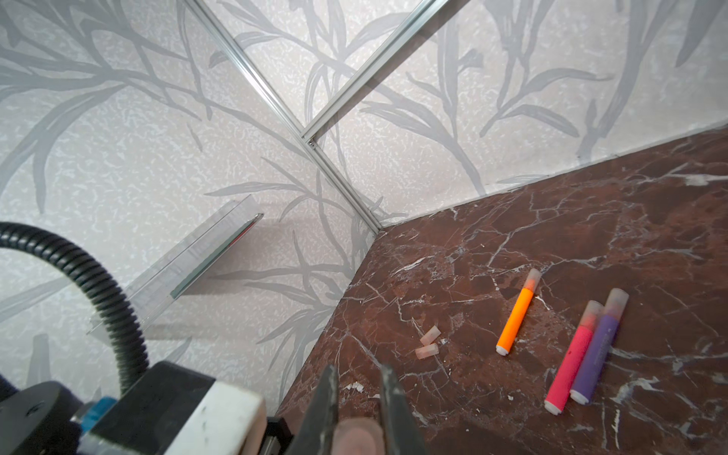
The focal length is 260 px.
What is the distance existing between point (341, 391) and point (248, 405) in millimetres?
470

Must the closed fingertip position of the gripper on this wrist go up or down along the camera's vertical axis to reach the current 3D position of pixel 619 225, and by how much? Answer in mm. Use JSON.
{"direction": "up", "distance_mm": 56}

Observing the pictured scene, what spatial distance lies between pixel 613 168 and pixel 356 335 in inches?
22.32

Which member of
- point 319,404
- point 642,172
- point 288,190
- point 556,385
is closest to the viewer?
point 319,404

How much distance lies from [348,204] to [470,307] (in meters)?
0.568

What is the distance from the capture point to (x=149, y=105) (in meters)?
0.607

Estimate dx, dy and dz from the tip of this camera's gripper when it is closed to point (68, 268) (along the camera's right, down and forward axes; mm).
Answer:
(-117, -36, 11)

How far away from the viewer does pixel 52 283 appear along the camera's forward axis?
468 mm

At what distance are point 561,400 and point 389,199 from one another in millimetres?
644

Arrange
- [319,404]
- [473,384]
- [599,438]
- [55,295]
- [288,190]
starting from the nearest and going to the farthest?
1. [319,404]
2. [599,438]
3. [473,384]
4. [55,295]
5. [288,190]

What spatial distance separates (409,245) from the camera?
0.703 m

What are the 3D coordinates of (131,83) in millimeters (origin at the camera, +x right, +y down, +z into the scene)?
(-516, -318, 592)

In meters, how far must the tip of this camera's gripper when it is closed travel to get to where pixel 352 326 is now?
0.558

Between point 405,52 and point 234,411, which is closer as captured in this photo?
point 234,411

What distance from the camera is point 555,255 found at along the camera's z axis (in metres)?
0.397

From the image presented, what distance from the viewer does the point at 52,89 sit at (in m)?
0.511

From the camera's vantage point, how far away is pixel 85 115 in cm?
53.5

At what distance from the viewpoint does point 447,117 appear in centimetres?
58.8

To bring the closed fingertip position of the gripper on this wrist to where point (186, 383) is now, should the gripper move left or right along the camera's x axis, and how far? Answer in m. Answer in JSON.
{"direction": "left", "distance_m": 0.061}

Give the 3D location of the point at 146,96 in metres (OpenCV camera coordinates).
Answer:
(-0.492, -0.295, 0.605)

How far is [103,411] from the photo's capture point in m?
0.095

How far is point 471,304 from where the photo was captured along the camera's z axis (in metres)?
0.438

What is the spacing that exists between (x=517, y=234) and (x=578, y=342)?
22.4 centimetres

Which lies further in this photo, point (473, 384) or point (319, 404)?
point (473, 384)

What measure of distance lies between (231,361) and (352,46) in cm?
75.1

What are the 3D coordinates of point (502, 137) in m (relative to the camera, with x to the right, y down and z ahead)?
(0.324, -0.188, 0.559)

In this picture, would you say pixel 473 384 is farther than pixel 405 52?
No
